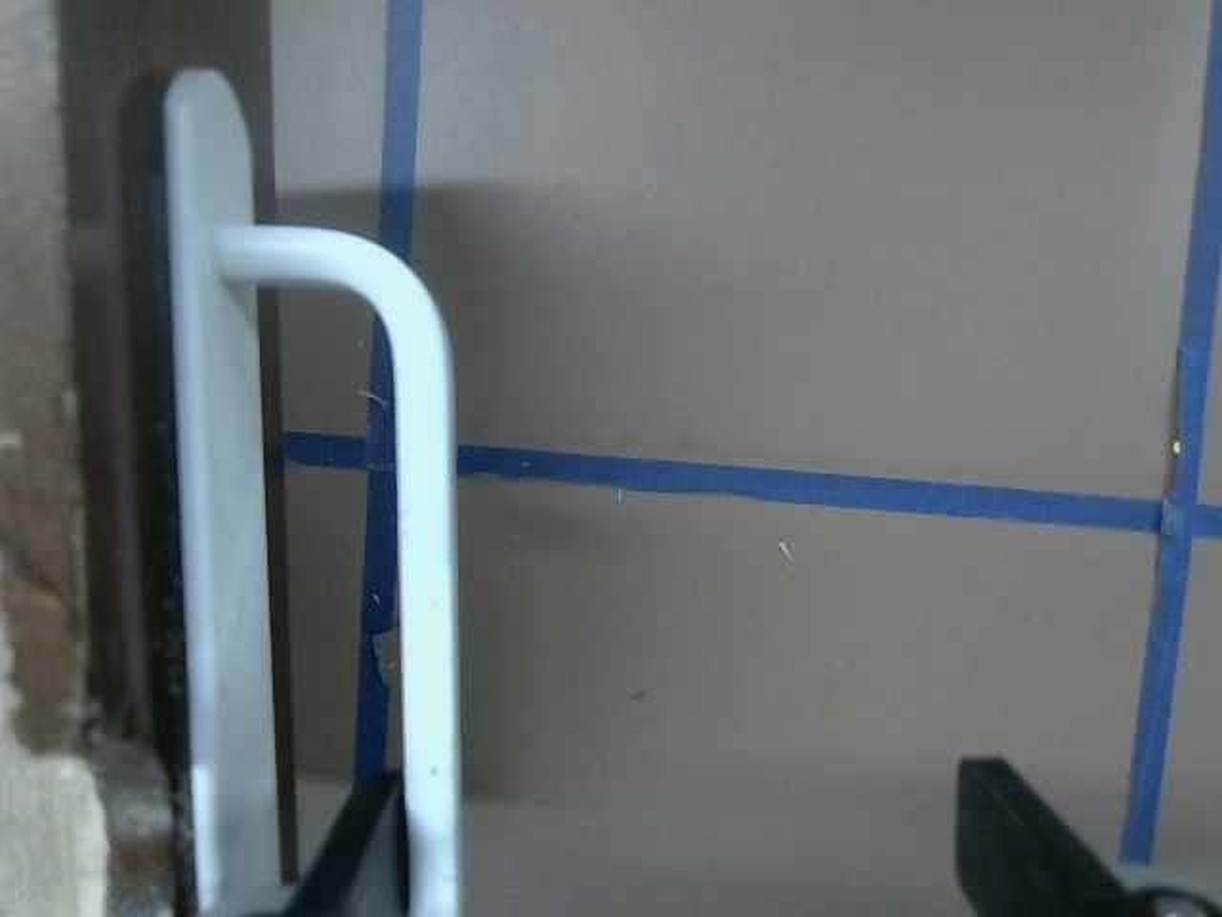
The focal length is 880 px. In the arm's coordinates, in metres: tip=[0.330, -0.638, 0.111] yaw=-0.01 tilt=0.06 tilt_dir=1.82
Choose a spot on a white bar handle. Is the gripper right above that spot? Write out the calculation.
White bar handle: at (430, 575)
Where the gripper would land: (661, 637)
Offset right in the image ≈ -0.037 m
Offset up in the image ≈ 0.044 m
Image right, in the arm's axes = (cos(yaw), sin(yaw)) = (cos(-0.01), sin(-0.01)) = (1.000, -0.010)
Image up, in the arm's axes = (-sin(yaw), cos(yaw)) = (0.010, 1.000)
Move = offset right × image right + offset up × image up = -0.037 × (1.000, -0.010) + 0.044 × (0.010, 1.000) = (-0.037, 0.044) m
Target = tip + move = (0.330, -0.638) + (-0.037, 0.044) = (0.293, -0.594) m
Length of the move = √((-0.037)² + 0.044²) = 0.057 m
Lined up (within 0.02 m)? 0.057 ≥ 0.02, so no
